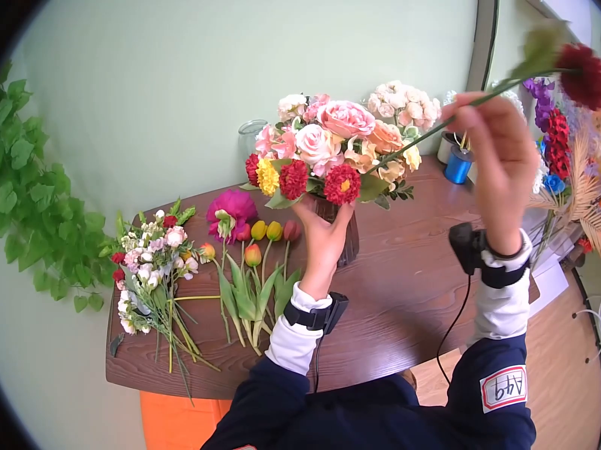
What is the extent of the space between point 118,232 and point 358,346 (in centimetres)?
71.2

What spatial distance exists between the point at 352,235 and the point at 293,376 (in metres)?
0.29

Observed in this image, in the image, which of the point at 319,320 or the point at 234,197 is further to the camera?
the point at 234,197

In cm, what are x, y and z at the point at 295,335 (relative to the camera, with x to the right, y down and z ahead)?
(-0.9, 15.7, 30.2)

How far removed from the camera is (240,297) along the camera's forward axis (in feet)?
1.48

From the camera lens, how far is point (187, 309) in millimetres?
467

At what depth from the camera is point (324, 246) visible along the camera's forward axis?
1.007 ft

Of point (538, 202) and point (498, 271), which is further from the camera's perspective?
point (538, 202)

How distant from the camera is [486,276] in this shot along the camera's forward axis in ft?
0.59

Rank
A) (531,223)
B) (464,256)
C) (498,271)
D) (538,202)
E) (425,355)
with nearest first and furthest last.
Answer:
(498,271), (464,256), (425,355), (538,202), (531,223)

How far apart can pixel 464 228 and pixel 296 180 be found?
0.632 feet

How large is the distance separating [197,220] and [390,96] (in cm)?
61.6

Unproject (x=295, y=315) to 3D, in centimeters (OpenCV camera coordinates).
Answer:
(-0.8, 12.6, 30.4)

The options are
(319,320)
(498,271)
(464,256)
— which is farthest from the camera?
(319,320)

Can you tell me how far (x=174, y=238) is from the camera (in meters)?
0.45

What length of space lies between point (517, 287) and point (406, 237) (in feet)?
1.22

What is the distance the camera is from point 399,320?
1.305 feet

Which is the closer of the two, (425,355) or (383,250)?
(425,355)

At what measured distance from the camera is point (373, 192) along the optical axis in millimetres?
265

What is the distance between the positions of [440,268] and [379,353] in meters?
0.23

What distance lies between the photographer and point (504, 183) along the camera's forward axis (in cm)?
11.5

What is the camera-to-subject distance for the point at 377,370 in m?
0.34

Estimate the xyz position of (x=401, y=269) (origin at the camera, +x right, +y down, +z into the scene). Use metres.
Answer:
(0.219, 0.097, 0.462)
